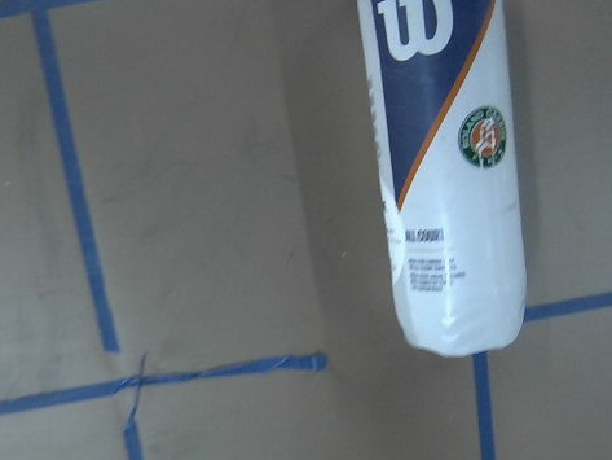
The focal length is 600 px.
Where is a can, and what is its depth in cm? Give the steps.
Position in the image: (432, 25)
Opposite edges: (378, 159), (513, 146)
Size in the image = √((513 − 378)² + (159 − 146)²) = 136 px
Real size ≈ 7.1 cm
Distance from the camera = focal length × real size ÷ size in the image = 600 × 7.1 ÷ 136 = 31.3 cm
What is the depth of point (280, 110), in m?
0.369
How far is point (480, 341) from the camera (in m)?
0.333
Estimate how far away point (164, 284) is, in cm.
38.9
